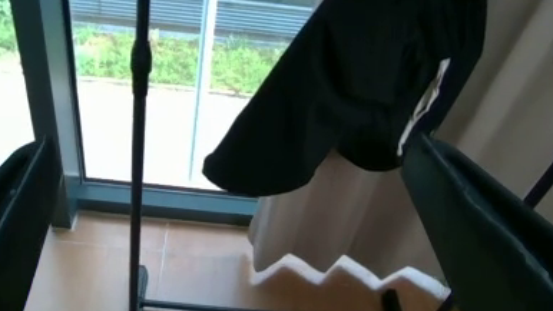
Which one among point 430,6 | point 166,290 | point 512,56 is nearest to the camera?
point 430,6

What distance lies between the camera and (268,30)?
3.848ft

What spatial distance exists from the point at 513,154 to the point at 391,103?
537mm

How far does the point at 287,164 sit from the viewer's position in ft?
2.498

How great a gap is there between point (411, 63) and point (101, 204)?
1.138 m

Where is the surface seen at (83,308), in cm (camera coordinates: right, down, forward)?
(-53.8, 43.1, 122.2)

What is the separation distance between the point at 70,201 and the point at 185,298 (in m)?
0.480

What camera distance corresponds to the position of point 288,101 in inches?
27.21

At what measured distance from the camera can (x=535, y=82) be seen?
1.024 metres

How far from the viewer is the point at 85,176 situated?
60.40 inches

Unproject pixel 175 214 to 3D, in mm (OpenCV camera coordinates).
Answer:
(-340, 197, 1526)

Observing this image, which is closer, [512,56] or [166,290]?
[512,56]

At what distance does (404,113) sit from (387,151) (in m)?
0.080

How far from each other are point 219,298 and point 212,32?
76.0cm

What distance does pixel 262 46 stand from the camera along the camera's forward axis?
120.4 centimetres

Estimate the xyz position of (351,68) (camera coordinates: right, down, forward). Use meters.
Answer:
(0.101, -0.121, 0.673)

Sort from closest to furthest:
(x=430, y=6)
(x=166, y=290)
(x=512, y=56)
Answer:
(x=430, y=6), (x=512, y=56), (x=166, y=290)

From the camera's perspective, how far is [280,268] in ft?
4.880

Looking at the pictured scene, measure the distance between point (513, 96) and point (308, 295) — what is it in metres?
0.779

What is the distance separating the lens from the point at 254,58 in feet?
4.030

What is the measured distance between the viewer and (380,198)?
49.10 inches

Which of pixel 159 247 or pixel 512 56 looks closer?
pixel 512 56
